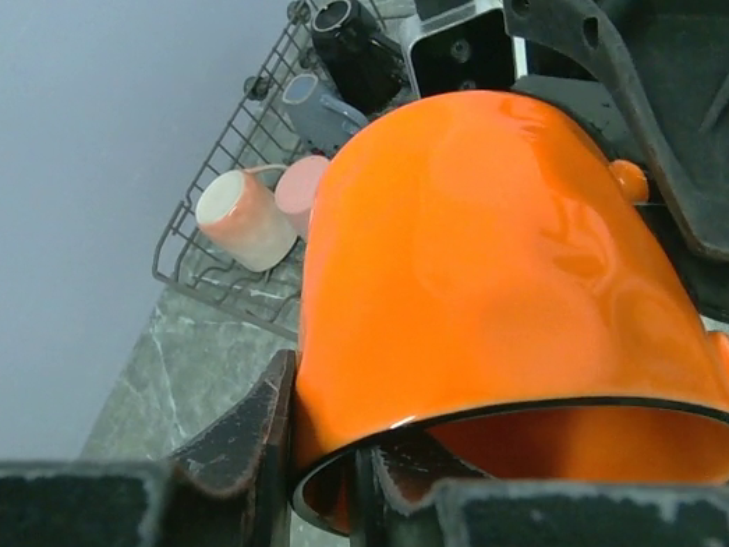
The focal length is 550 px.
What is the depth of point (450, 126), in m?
0.12
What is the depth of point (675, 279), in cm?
10.9
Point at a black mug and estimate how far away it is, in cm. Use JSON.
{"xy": [363, 60], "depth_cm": 60.6}
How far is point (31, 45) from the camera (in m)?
0.56
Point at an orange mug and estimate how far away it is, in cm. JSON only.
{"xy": [495, 304], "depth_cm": 9.5}
